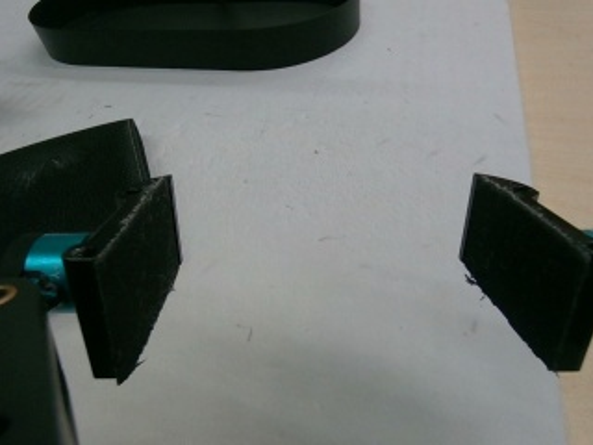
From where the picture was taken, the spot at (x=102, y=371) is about 2.9 inches away.
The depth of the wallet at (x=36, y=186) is 7.6 inches.
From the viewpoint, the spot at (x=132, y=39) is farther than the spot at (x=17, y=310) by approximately 9.3 inches.
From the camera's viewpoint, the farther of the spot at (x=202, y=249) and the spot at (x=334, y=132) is the spot at (x=334, y=132).
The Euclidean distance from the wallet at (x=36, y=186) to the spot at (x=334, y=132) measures 6.2 inches.
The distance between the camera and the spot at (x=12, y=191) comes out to 7.6 inches.
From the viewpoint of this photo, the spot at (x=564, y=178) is 8.3 inches away.
